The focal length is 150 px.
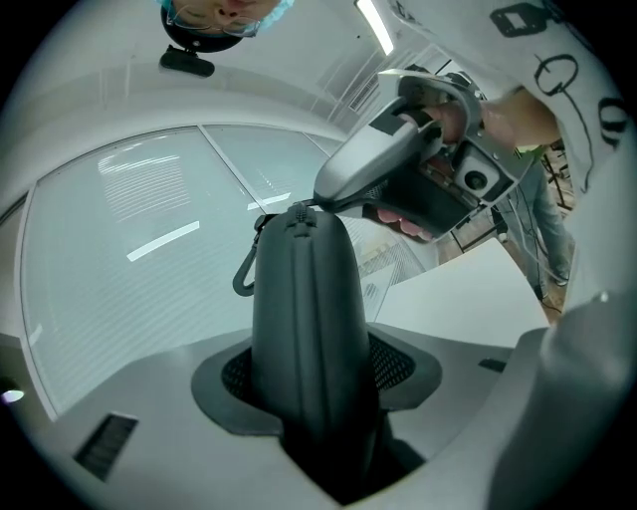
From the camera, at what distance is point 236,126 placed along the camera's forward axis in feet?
2.798

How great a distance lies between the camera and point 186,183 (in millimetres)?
478

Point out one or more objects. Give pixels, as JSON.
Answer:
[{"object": "case", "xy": [305, 298]}, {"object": "small clip", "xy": [243, 277]}]

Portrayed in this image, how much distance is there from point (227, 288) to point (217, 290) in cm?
3.1

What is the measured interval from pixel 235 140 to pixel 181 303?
0.985 metres

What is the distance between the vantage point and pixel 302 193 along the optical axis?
33.65 inches

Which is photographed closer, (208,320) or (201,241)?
(208,320)

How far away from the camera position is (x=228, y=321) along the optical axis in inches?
14.67

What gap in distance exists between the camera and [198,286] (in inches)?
14.49

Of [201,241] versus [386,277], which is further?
[386,277]

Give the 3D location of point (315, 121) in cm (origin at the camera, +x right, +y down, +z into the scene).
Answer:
(-5.3, -218.7, 202.5)

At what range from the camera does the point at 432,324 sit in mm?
477

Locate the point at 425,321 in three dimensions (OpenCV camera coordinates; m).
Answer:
(0.444, 0.286, 0.512)

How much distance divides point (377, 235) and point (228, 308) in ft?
3.578

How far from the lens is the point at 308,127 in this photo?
5.362ft

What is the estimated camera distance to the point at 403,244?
138.7cm

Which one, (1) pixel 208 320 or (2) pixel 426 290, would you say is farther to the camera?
(2) pixel 426 290

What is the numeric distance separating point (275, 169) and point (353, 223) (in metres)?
0.621
